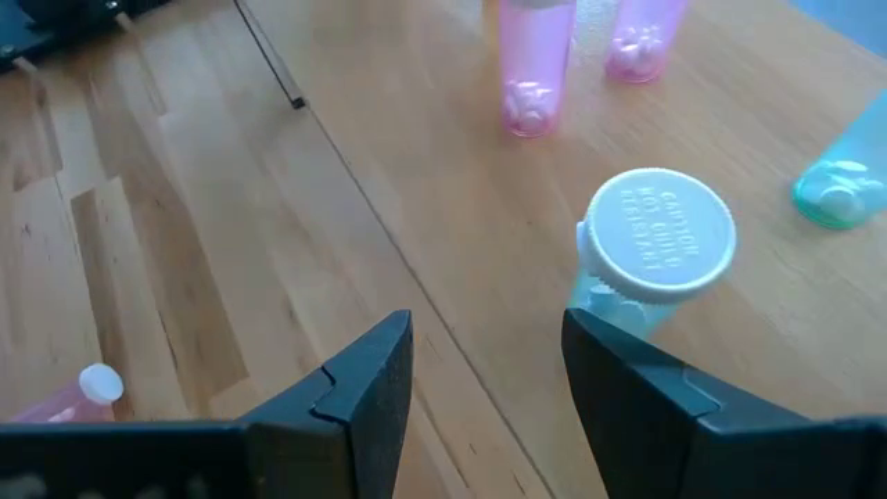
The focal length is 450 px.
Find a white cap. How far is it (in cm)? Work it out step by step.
Pixel: (100, 379)
Edges: (90, 366), (113, 401)
Apparent span = √((113 − 90)² + (401 − 366)²) = 42 px
Real span ≈ 2.7 cm
Depth = focal length × real span ÷ apparent span = 450 × 2.7 ÷ 42 = 28.9 cm
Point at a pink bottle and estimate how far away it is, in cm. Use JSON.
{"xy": [534, 20], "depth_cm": 12.7}
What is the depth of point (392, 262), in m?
0.318
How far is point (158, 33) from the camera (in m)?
0.468
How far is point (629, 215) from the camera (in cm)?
8.3
